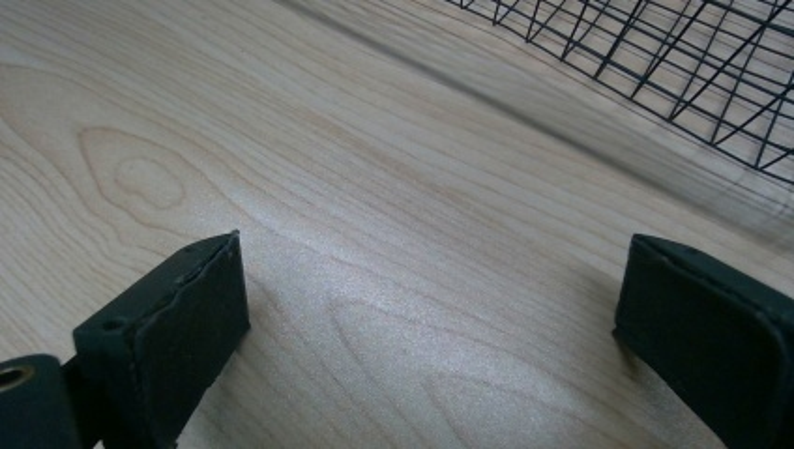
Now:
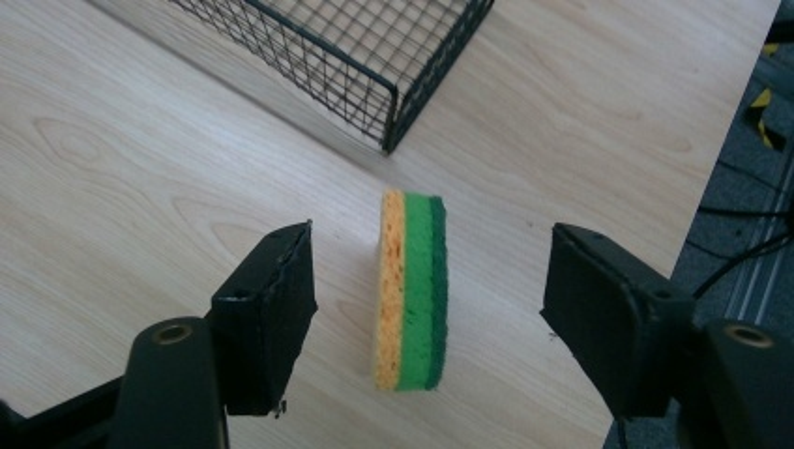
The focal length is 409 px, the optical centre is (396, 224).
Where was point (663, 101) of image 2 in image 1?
out of view
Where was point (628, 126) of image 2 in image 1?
out of view
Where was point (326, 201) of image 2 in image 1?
hidden
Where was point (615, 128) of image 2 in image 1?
out of view
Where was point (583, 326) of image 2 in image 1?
on the gripper
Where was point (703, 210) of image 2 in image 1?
out of view
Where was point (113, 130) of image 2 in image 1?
[219, 149]
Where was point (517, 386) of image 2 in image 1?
out of view
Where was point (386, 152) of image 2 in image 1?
out of view
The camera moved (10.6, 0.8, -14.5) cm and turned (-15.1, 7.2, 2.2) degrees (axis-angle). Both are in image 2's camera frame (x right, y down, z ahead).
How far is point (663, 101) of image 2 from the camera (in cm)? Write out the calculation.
In image 1: out of view, so can't triangulate
Depth ≈ 29.6 cm
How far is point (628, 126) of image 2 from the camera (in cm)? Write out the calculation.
In image 1: out of view, so can't triangulate
Depth ≈ 28.8 cm
